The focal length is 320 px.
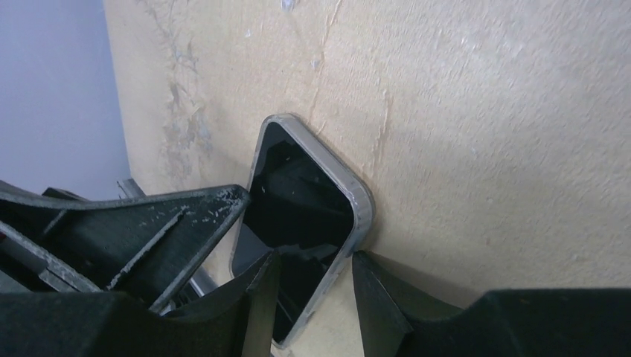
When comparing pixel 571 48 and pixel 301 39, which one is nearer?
pixel 571 48

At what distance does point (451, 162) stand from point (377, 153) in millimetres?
31

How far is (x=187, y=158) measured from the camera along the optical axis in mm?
283

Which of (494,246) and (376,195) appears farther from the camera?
(376,195)

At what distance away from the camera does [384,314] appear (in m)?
0.078

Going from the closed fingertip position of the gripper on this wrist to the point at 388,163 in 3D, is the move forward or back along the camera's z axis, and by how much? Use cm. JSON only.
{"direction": "back", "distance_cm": 2.0}

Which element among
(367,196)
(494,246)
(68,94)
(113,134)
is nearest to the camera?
(494,246)

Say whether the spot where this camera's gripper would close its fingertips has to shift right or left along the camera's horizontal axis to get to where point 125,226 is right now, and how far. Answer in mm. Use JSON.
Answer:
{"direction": "left", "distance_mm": 96}

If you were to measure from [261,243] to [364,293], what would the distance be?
10.3 centimetres

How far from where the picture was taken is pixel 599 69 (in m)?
0.077

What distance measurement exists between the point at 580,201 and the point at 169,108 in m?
0.293

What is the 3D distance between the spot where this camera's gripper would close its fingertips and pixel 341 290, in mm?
39

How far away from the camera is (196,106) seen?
0.800 ft

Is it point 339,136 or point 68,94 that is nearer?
point 339,136

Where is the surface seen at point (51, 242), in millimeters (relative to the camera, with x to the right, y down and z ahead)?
(-124, 27, 147)

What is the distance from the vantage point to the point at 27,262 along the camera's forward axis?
144 mm

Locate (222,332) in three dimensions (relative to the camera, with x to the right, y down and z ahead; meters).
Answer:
(-0.016, 0.024, 0.052)

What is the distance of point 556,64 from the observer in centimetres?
8.2

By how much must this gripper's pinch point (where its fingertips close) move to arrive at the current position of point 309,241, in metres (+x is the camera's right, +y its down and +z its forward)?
(-0.004, 0.003, 0.012)

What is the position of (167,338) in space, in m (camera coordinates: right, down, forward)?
(-0.020, 0.020, 0.041)

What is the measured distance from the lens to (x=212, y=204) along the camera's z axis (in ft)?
0.561

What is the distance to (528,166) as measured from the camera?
93 mm

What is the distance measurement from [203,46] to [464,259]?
0.201m

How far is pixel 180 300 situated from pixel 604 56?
15.27 inches

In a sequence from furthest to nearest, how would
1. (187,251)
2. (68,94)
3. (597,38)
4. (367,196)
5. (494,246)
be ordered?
(68,94) > (187,251) > (367,196) > (494,246) > (597,38)

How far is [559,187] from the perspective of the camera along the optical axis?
0.089m

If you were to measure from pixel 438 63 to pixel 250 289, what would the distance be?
91mm
